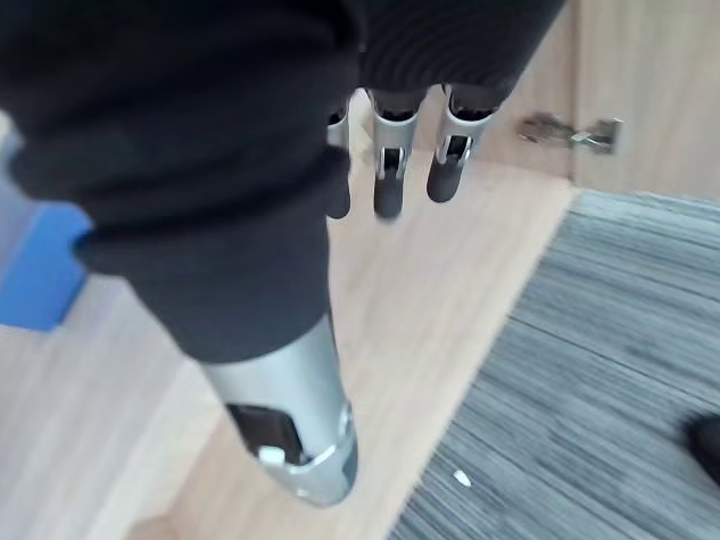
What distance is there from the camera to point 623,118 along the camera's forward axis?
12.82 inches

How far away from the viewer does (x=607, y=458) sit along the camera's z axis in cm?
39.7

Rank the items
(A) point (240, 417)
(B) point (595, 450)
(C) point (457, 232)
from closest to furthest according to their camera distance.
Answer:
1. (A) point (240, 417)
2. (B) point (595, 450)
3. (C) point (457, 232)

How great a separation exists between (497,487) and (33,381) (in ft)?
1.636

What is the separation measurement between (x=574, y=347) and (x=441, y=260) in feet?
0.673

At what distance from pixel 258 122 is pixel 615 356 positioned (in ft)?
1.704

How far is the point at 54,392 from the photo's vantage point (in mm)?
184

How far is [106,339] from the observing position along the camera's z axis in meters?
0.176

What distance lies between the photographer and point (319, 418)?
64mm

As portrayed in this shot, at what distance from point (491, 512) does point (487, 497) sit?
0.017 metres

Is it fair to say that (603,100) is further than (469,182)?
No

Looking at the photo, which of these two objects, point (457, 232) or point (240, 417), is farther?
point (457, 232)

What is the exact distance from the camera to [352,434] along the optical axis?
76 mm

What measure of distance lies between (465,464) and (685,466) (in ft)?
0.773

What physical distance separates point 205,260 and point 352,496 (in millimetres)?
521

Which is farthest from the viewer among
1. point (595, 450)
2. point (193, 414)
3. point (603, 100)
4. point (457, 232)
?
point (457, 232)

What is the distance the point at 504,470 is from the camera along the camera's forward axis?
444 millimetres

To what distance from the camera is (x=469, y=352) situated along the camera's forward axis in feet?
1.500

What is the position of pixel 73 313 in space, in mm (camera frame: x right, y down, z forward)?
(-175, 26, 202)

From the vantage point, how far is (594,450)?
40.6 centimetres

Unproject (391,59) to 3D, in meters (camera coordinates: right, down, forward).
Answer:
(0.006, -0.043, 0.072)

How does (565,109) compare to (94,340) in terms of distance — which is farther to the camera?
(565,109)

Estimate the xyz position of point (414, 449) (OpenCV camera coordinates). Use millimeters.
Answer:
(71, 236, 444)
